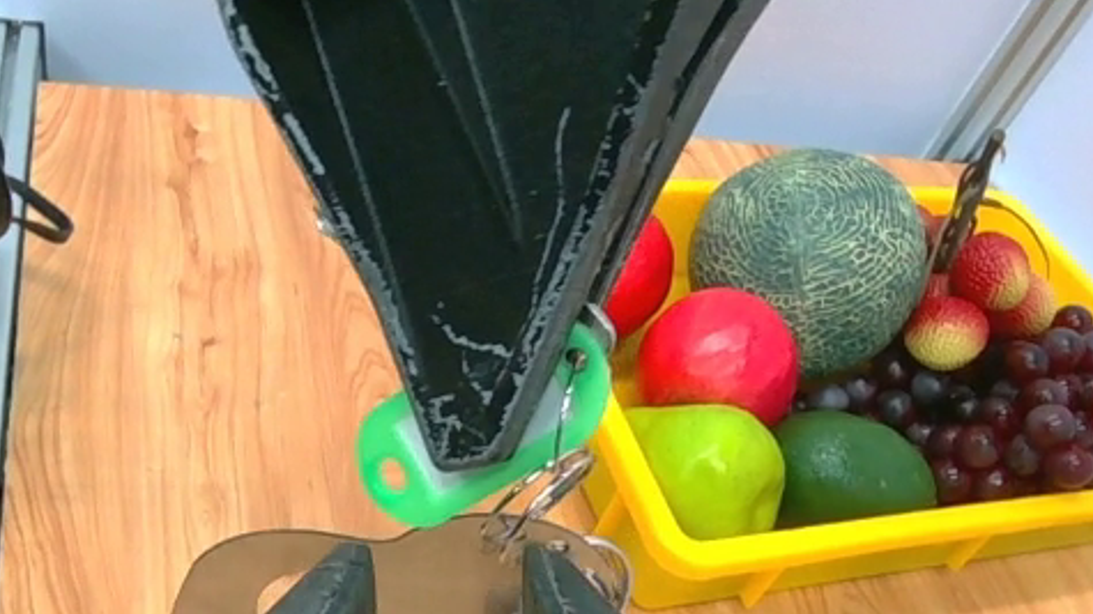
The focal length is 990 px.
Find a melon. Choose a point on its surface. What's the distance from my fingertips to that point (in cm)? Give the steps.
Where the fingertips would meet: at (419, 571), depth ≈ 14.9 cm
Melon: at (811, 221), depth ≈ 47.5 cm
Forward = object depth - fingertip depth = 47.5 - 14.9 = 32.6 cm
Right of the fingertips ≈ 17.6 cm
Down from the fingertips ≈ -12.9 cm
Distance = sqrt(forward^2 + right^2 + down^2) = sqrt(32.6^2 + 17.6^2 + (-12.9)^2) = 39.2 cm
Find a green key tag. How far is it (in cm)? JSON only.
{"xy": [424, 497], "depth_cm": 15.7}
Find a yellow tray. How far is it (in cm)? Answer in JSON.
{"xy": [689, 571], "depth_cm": 38.6}
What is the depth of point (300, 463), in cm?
44.7
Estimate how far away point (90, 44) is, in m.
0.627
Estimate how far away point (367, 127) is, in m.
0.135
